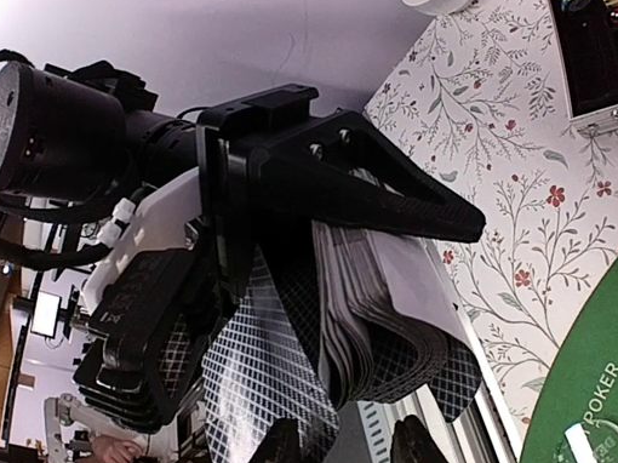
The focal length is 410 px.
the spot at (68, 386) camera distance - 303.6 cm
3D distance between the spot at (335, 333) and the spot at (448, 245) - 32.7 cm
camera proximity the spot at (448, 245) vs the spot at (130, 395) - the spot at (130, 395)
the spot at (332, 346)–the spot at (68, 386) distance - 385.3 cm
